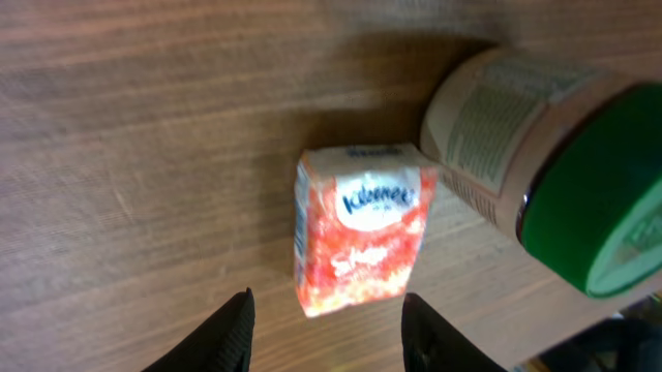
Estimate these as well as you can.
hmm, the tissue packet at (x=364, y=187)... left of my hand or right?
Confirmed: right.

Along the approach axis only, how far from the fingertips to the tissue packet?
The tissue packet: 39 mm.

In the tool frame, what's the up-or-down component of the offset to the tissue packet from the tool axis?
Estimate: 20 mm up.

